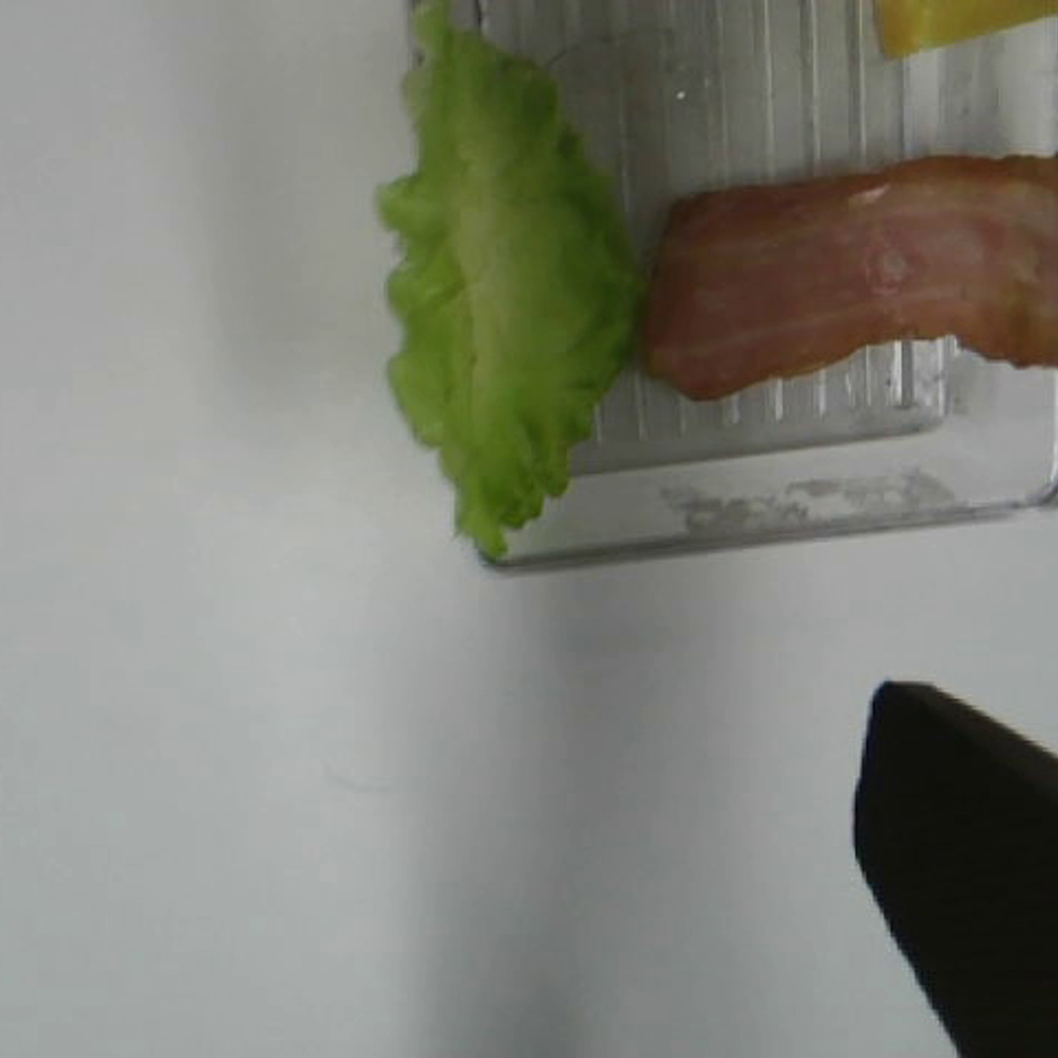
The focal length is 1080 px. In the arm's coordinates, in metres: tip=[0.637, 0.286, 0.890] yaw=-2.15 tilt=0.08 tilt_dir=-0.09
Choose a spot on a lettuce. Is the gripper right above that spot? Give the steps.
Lettuce: at (510, 287)
Going straight down, the gripper lands at: (433, 443)
Error right in the image ≈ 0.017 m
Error up in the image ≈ 0.036 m
Image right, in the arm's axes = (cos(yaw), sin(yaw)) = (cos(-2.15), sin(-2.15)) = (-0.547, -0.837)
Image up, in the arm's axes = (-sin(yaw), cos(yaw)) = (0.837, -0.547)
Move = error right × image right + error up × image up = 0.017 × (-0.547, -0.837) + 0.036 × (0.837, -0.547) = (0.021, -0.034) m
New position = tip + move = (0.637, 0.286) + (0.021, -0.034) = (0.658, 0.252) m
Distance to move = √(0.021² + (-0.034)²) = 0.040 m
Lined up (within 0.02 m)? 0.040 ≥ 0.02, so no
